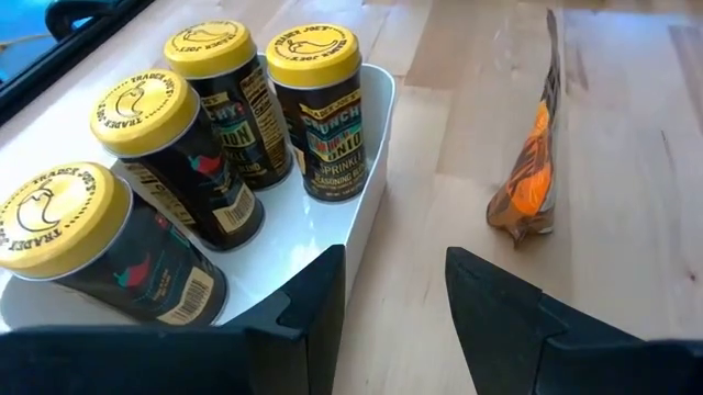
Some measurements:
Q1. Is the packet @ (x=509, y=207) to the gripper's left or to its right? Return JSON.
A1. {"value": "right"}

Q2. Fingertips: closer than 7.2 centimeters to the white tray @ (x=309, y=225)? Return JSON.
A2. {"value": false}

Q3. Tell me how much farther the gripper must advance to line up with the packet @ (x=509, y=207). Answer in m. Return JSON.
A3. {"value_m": 0.089}

